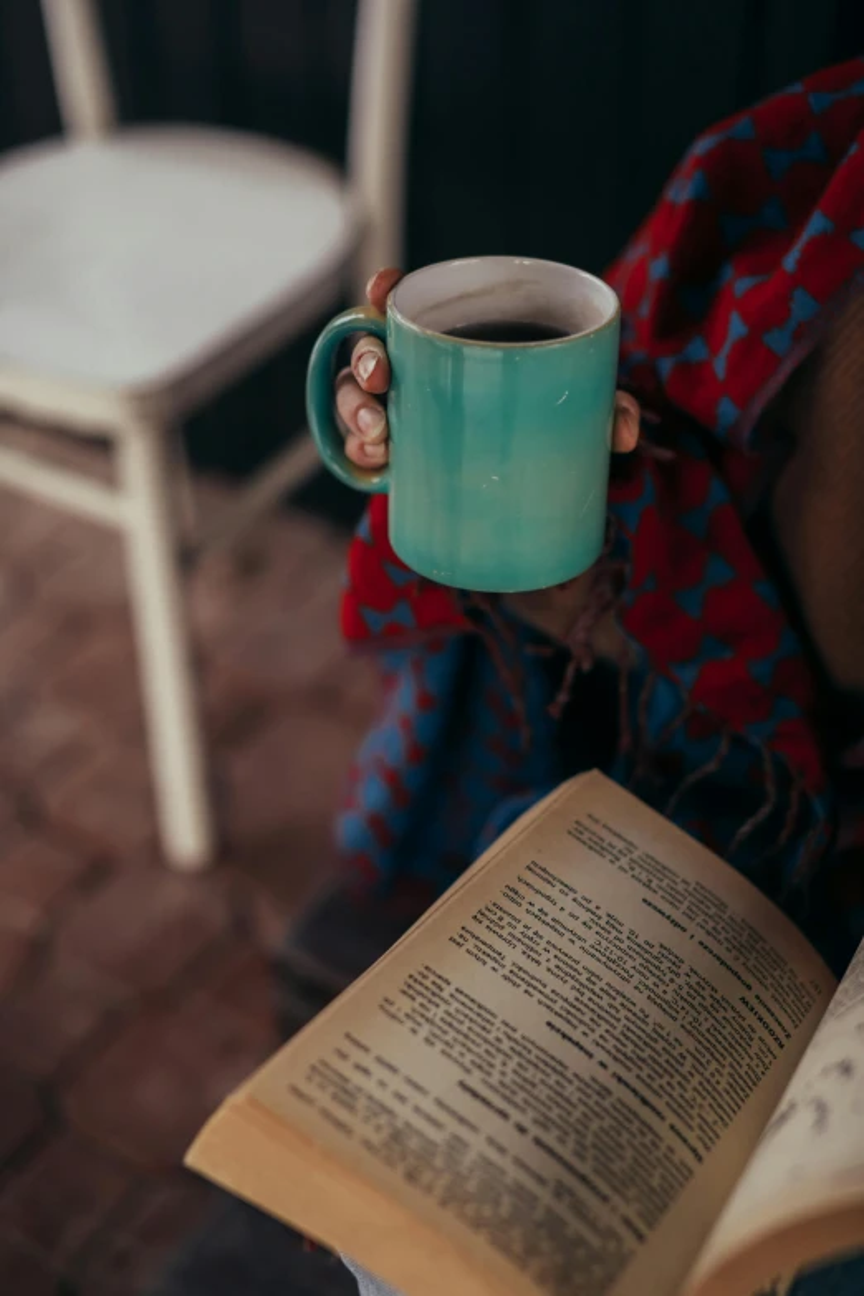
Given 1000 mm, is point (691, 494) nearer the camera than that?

yes

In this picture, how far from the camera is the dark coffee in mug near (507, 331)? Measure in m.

Roughly 0.624 m.

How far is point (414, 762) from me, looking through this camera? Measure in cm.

That's 79.2 cm.

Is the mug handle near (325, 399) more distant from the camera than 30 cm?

yes

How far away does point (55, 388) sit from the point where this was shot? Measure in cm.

I'd estimate 93.0 cm.

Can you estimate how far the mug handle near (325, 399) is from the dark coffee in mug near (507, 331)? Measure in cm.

roughly 6.4 cm

